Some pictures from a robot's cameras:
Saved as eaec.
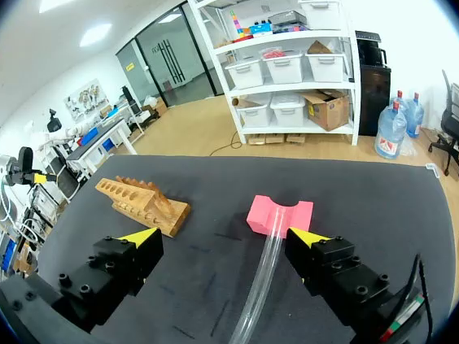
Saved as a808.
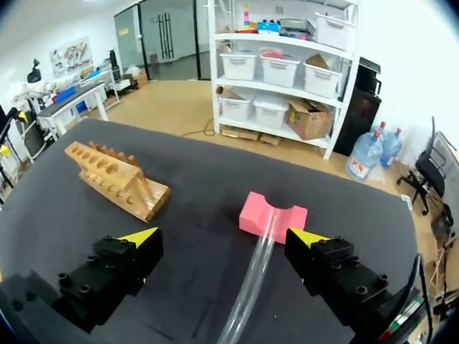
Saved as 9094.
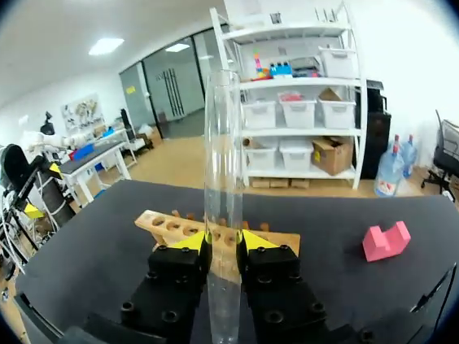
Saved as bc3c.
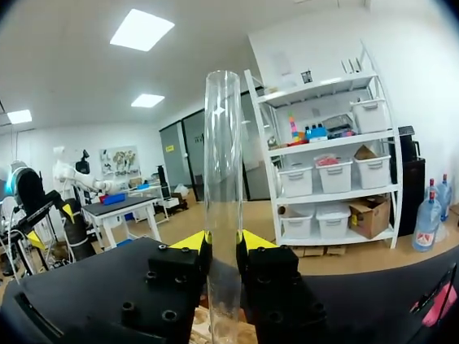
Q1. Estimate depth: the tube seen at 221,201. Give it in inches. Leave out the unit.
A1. 3.4

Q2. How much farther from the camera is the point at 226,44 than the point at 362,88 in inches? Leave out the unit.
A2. 31.8

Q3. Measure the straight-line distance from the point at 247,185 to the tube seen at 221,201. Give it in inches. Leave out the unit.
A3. 140.3

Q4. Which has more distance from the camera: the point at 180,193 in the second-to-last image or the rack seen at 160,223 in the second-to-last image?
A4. point at 180,193 in the second-to-last image

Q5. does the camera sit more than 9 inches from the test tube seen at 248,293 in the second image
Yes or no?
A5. No

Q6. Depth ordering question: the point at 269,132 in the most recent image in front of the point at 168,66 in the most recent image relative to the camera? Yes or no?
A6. Yes

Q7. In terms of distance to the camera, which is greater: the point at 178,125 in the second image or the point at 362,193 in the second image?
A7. point at 178,125 in the second image

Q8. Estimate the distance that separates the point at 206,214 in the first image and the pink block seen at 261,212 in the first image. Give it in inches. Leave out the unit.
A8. 4.4

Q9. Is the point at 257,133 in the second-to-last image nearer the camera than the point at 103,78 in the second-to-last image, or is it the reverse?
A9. point at 257,133 in the second-to-last image

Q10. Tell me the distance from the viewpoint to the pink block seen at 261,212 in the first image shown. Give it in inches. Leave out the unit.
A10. 8.5

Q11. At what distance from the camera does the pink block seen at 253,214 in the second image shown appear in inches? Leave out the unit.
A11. 8.1

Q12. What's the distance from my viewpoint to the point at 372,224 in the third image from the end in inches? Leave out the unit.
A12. 8.7

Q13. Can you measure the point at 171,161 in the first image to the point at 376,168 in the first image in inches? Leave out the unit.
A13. 19.1

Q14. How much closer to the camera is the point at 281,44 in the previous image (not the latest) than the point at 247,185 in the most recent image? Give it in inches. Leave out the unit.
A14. 89.8

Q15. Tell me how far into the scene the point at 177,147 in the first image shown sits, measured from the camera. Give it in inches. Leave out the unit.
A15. 89.7

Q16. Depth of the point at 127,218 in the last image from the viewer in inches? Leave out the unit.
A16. 134.8

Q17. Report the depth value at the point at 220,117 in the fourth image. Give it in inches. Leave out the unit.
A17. 3.5

